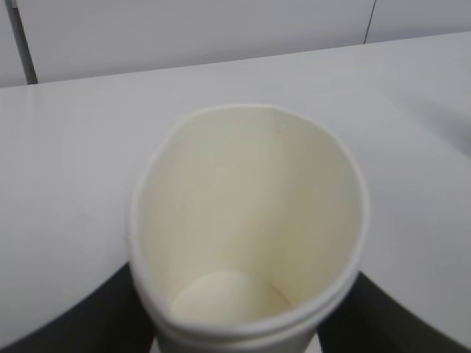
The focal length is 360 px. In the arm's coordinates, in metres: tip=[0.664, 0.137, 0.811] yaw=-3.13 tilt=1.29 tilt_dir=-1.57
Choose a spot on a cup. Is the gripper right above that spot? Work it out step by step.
Cup: pixel (251, 213)
Where the gripper would land: (236, 328)
Gap right in the picture ~ 0.004 m
Gap up in the picture ~ 0.026 m
Picture right, in the arm's axes = (cos(yaw), sin(yaw)) = (cos(-3.13), sin(-3.13)) = (-1.000, -0.012)
Picture up, in the arm's axes = (-sin(yaw), cos(yaw)) = (0.012, -1.000)
Move = gap right * picture right + gap up * picture up = 0.004 * (-1.000, -0.012) + 0.026 * (0.012, -1.000) = (-0.004, -0.026) m
Goal = tip + move = (0.664, 0.137) + (-0.004, -0.026) = (0.660, 0.111) m
Length of the move = sqrt((-0.004)**2 + (-0.026)**2) = 0.026 m
Lined up (within 0.02 m)? 0.026 >= 0.02, so no
